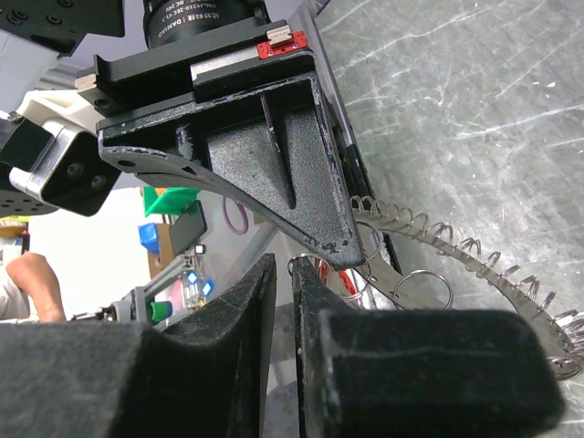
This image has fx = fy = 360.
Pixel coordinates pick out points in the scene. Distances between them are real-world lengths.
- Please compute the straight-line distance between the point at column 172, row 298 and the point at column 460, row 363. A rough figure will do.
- approx. 100 centimeters
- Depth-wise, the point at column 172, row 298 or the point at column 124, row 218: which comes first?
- the point at column 172, row 298
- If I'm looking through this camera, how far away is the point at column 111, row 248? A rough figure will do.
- approx. 258 centimeters
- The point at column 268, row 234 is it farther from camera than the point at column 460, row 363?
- yes
